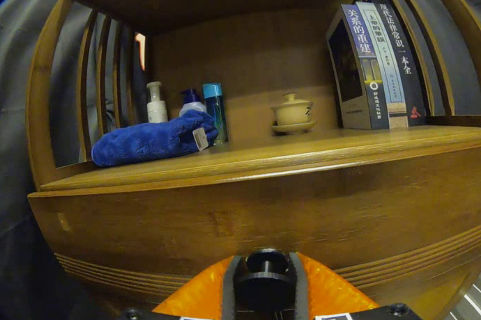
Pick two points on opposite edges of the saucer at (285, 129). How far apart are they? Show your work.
Actual size ≈ 7.7 cm
Edge pixels: (273, 130), (314, 125)
Size in pixels = √((314 - 273)² + (130 - 125)²) = 41 px
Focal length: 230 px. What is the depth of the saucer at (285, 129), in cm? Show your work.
Depth = focal length × actual size / size in pixels = 230 × 7.7 / 41 = 43.2 cm
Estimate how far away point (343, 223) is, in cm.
13.7
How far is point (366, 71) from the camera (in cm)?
28.7
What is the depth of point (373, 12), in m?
0.258
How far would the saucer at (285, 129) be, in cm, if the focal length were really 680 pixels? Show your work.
Depth = focal length × actual size / size in pixels = 680 × 7.7 / 41 = 127.7 cm
